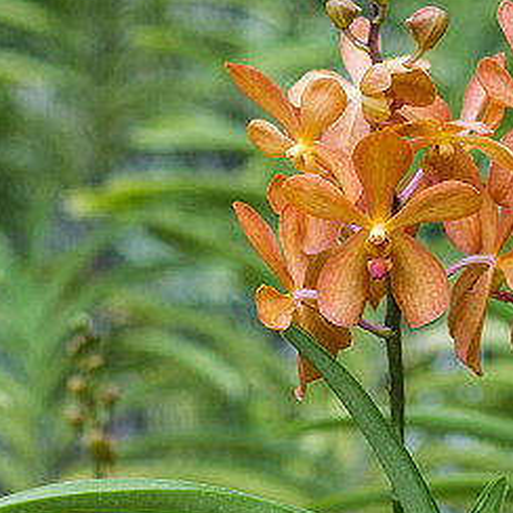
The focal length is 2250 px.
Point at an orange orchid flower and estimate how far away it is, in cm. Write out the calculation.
Pixel: (291, 282)
Edge pixels: (272, 186), (318, 377)
Size in the image = sqrt((318 - 272)^2 + (377 - 186)^2) = 196 px
Physical size ≈ 7.5 cm
Distance from the camera = focal length * physical size / size in the image = 2250 * 7.5 / 196 = 86.1 cm
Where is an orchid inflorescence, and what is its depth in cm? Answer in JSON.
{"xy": [497, 177], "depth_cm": 85.8}
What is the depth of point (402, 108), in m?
0.856
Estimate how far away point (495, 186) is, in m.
0.858
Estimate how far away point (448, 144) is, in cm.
84.4
